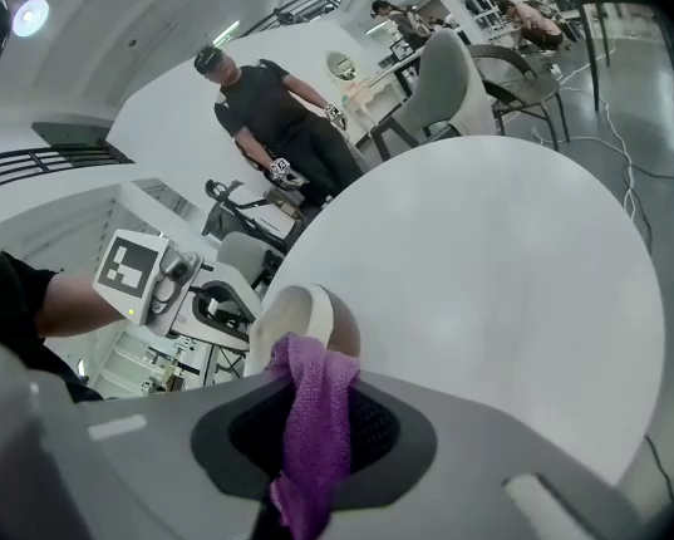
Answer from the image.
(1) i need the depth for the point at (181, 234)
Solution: Approximately 2.02m.
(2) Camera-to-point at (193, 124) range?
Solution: Approximately 2.04m.
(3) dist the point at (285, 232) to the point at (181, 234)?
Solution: Approximately 1.43m.
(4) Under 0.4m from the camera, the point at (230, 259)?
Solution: No.
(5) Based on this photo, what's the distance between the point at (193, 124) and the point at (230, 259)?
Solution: Approximately 2.91m.
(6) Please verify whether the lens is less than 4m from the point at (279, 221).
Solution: Yes.
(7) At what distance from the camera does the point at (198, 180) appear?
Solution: Approximately 2.45m.
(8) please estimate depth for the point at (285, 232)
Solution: Approximately 2.26m.
